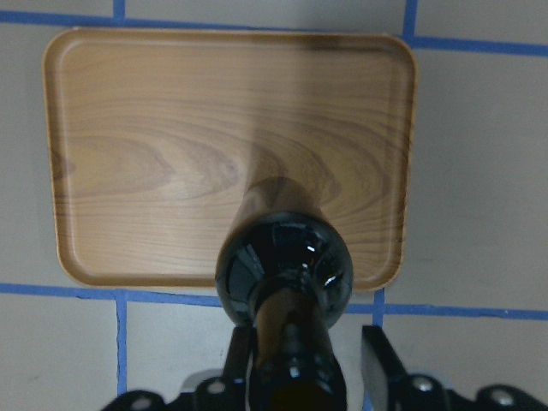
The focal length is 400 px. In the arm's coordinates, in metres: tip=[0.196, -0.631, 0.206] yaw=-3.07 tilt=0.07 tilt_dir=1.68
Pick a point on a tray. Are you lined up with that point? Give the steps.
Tray: pixel (168, 120)
Going straight down, the gripper lands at: (289, 231)
Gap right in the picture: about -0.104 m
Gap up in the picture: about 0.101 m
Picture right, in the arm's axes = (cos(yaw), sin(yaw)) = (cos(-3.07), sin(-3.07)) = (-0.997, -0.072)
Picture up, in the arm's axes = (-sin(yaw), cos(yaw)) = (0.072, -0.997)
Move = gap right * picture right + gap up * picture up = -0.104 * (-0.997, -0.072) + 0.101 * (0.072, -0.997) = (0.111, -0.093) m
New position = tip + move = (0.196, -0.631) + (0.111, -0.093) = (0.307, -0.724) m
Distance to move = sqrt(0.111^2 + (-0.093)^2) = 0.145 m
Lined up (within 0.02 m)? 0.145 >= 0.02, so no
